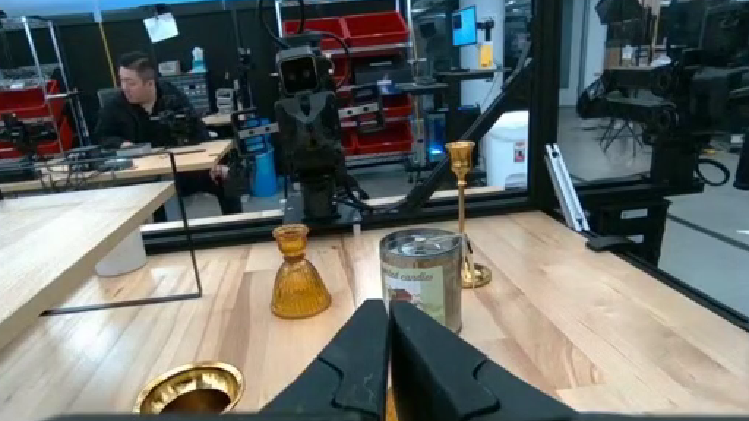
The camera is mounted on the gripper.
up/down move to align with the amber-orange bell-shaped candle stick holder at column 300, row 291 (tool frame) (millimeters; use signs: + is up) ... -168
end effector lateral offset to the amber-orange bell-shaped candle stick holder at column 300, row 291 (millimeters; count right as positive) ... -59
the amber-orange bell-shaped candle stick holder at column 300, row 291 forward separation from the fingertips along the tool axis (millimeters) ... 366
